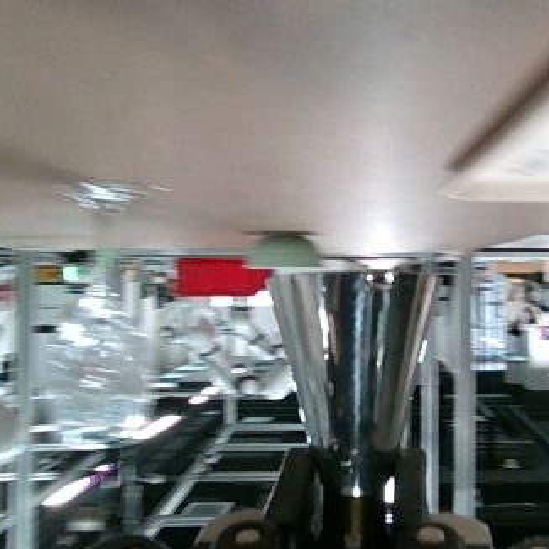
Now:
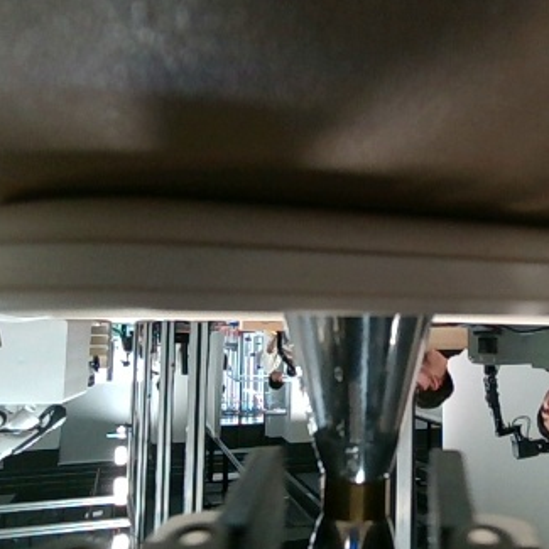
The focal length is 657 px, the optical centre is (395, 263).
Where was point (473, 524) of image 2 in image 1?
on the gripper
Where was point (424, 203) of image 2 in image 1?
out of view
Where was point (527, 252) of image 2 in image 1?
out of view
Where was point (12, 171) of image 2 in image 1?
out of view
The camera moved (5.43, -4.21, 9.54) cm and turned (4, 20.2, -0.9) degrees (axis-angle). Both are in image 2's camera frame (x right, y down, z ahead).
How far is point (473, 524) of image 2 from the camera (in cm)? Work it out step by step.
Same point in image 1: it moves with the camera, so can't triangulate
Depth ≈ 12.2 cm
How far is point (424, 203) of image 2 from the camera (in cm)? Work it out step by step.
Same point in image 1: out of view, so can't triangulate
Depth ≈ 8.9 cm
